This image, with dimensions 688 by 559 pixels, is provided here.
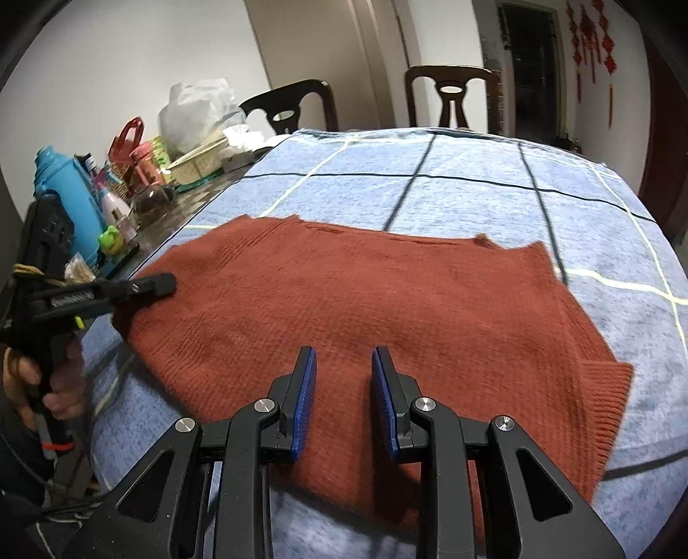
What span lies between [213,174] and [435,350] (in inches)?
27.70

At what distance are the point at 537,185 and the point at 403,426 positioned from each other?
33.8 cm

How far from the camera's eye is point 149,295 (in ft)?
0.60

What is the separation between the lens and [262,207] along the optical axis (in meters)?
0.34

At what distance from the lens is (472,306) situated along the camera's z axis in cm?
14.4

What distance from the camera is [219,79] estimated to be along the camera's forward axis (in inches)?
27.16

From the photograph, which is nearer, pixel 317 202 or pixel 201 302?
pixel 201 302

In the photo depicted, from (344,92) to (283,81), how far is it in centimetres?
34.9

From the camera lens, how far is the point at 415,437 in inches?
2.68

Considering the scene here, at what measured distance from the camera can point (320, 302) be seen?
0.552 feet

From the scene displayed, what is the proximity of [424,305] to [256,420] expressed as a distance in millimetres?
114

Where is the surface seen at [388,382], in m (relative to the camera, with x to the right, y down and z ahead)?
(0.017, 0.034, 0.091)

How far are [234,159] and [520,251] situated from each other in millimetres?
647

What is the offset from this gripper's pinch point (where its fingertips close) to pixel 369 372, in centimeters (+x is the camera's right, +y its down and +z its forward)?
(1.3, 0.7, 0.1)

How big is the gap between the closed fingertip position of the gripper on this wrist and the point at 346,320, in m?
0.03

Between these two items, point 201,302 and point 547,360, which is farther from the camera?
point 201,302

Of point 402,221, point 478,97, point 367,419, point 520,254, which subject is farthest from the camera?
point 478,97

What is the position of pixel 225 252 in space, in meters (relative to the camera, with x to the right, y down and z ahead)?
(-0.110, -0.034, 0.232)

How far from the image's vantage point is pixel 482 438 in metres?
0.06

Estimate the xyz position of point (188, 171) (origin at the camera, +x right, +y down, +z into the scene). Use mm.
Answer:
(-412, -314, 571)

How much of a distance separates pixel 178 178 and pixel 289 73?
0.85 metres

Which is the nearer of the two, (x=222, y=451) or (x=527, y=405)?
(x=222, y=451)

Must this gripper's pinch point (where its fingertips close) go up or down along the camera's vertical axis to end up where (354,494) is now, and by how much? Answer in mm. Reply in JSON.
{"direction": "down", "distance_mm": 52}

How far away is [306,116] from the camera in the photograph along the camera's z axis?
0.91m

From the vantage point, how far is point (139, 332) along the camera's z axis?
167 millimetres

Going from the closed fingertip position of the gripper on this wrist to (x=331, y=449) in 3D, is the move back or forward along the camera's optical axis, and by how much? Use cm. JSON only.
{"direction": "back", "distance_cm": 2.5}

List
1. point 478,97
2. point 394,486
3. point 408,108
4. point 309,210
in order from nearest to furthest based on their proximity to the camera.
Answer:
point 394,486, point 309,210, point 408,108, point 478,97
